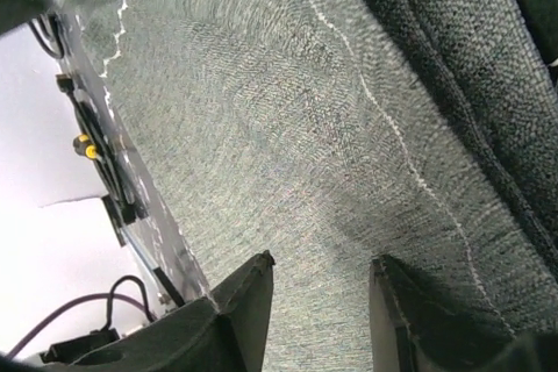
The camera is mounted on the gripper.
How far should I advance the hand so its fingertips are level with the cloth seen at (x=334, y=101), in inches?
0.9in ahead.
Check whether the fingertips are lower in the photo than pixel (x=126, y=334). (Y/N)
N.
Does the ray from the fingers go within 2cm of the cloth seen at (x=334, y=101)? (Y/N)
N
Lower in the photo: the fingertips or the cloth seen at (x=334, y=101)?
The fingertips are lower in the photo.
